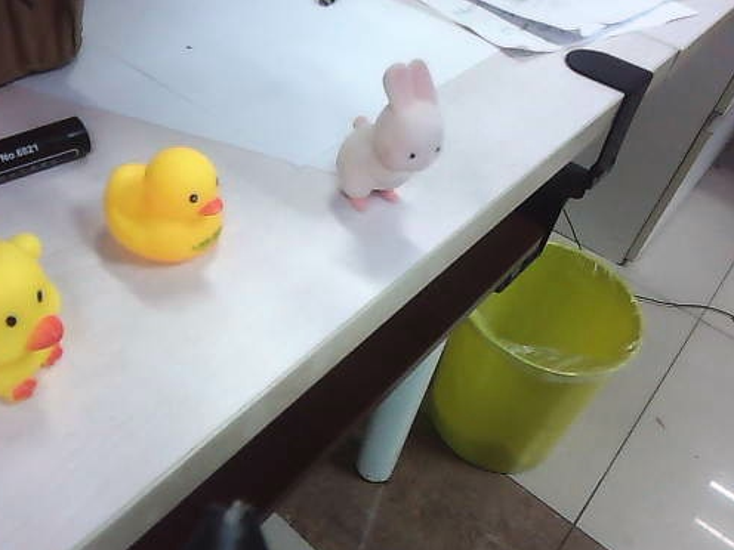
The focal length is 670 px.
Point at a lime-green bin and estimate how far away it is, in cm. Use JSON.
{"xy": [521, 365], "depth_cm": 82.3}
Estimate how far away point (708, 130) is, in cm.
113.4
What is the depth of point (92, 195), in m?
0.30
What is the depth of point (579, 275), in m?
0.96
